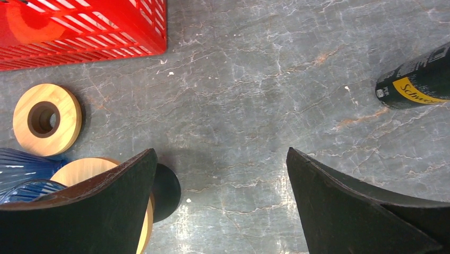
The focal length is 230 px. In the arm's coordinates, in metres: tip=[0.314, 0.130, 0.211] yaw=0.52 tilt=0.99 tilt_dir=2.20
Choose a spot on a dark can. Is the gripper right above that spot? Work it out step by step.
Dark can: pixel (419, 79)
Going straight down, the gripper lands at: (244, 151)
Gap right in the picture ≈ 0.188 m
Gap up in the picture ≈ 0.072 m
Picture right, in the arm's axes = (cos(yaw), sin(yaw)) = (cos(0.52), sin(0.52)) = (0.868, 0.497)
Picture up, in the arm's axes = (-sin(yaw), cos(yaw)) = (-0.497, 0.868)
Move = gap right · picture right + gap up · picture up = 0.188 · (0.868, 0.497) + 0.072 · (-0.497, 0.868) = (0.127, 0.156) m
New position = tip + move = (0.314, 0.130) + (0.127, 0.156) = (0.441, 0.286) m
Length of the move = √(0.127² + 0.156²) = 0.201 m
Lined up (within 0.02 m)? 0.201 ≥ 0.02, so no
